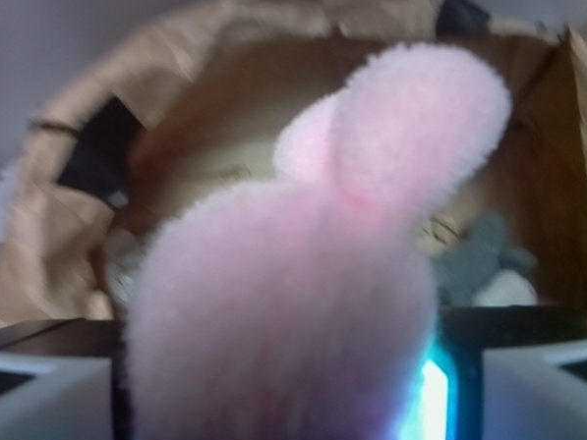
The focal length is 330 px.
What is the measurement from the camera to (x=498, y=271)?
6.65 inches

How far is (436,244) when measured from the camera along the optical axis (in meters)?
0.20

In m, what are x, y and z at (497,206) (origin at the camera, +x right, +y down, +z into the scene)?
(0.121, -0.008, 0.191)

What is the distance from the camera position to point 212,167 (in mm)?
206

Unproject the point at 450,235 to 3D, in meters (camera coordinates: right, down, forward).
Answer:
(0.095, 0.009, 0.196)

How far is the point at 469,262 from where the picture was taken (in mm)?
174

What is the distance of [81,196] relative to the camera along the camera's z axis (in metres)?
0.12

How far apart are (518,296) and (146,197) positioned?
220 mm

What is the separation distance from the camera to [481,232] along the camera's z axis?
0.586 feet

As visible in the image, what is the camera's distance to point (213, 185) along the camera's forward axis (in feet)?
0.67

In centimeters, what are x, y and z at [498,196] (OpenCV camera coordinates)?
(12.3, -1.4, 19.2)

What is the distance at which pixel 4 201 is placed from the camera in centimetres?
21.3

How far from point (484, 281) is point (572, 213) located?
5.3cm

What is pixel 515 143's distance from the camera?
18.0cm
